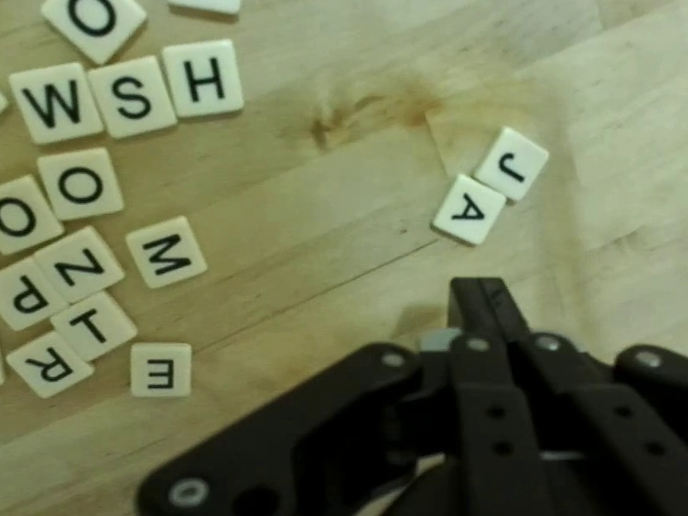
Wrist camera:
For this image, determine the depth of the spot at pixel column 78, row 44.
Approximately 6.3 inches.
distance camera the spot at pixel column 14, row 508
Looks like 8.5 inches.
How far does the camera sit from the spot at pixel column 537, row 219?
Somewhere near 8.1 inches.
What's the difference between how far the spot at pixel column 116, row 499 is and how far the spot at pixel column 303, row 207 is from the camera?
About 1.2 inches further away.
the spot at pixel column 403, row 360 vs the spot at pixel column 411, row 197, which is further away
The spot at pixel column 411, row 197, I'd say.
